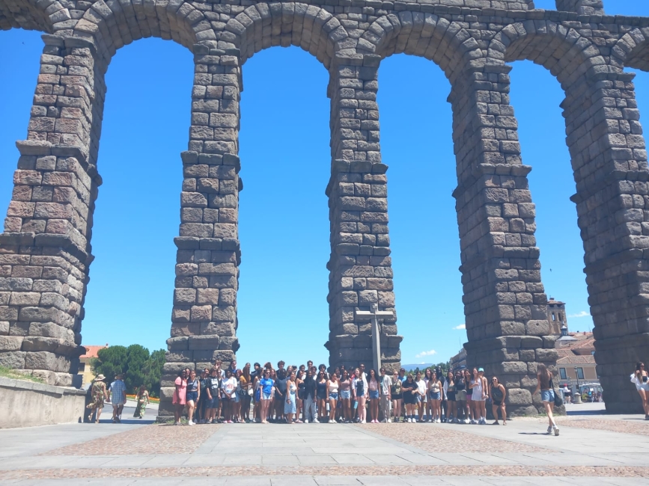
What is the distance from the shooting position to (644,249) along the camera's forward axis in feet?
50.9

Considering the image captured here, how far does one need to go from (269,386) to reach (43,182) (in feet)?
28.9

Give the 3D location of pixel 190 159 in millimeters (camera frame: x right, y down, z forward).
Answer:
(-4147, -2583, 14930)

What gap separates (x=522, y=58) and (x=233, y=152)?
12.1 metres

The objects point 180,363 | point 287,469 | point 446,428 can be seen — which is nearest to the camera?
point 287,469

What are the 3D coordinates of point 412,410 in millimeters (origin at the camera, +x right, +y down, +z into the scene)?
(2475, 4749, 13633)

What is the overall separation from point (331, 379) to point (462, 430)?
391cm

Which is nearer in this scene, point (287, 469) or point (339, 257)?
point (287, 469)

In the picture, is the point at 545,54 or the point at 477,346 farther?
the point at 545,54

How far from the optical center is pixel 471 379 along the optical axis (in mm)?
13047

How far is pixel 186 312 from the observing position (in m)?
13.8

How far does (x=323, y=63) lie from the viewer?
18.4 m

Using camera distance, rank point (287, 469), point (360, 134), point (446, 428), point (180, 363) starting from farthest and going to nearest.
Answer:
point (360, 134), point (180, 363), point (446, 428), point (287, 469)

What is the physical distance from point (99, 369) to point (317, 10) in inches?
2388

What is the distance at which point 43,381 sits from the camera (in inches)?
495

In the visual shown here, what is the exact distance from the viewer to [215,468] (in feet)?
18.4

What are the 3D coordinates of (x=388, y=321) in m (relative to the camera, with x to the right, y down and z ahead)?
(1.91, 2.35, 14.47)

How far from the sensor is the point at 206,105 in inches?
616

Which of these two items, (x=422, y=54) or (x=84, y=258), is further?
(x=422, y=54)

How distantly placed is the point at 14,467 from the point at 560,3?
23.6 metres

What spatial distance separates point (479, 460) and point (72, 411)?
1184cm

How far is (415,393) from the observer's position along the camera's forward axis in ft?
43.7

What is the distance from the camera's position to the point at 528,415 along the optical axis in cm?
1399
